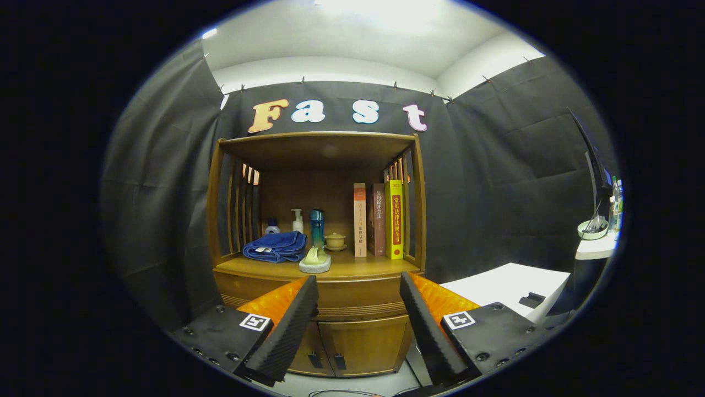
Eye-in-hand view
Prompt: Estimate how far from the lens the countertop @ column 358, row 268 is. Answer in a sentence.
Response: The estimated depth of the countertop @ column 358, row 268 from the camera is 0.472 m.

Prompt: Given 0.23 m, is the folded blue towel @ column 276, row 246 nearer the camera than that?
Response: No.

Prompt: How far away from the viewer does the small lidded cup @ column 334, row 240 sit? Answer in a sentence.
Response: The image puts the small lidded cup @ column 334, row 240 at a depth of 0.696 m.

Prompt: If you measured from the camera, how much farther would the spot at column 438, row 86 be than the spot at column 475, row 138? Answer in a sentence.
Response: Taking the spot at column 475, row 138 as the reference, the spot at column 438, row 86 is farther away by 0.419 m.

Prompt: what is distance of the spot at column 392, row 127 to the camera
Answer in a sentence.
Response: The spot at column 392, row 127 is at a depth of 1.253 m.

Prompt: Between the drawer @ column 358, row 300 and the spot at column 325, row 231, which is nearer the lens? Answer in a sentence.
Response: Comparing the spot at column 325, row 231 with the drawer @ column 358, row 300, the nearer to the camera is the drawer @ column 358, row 300.

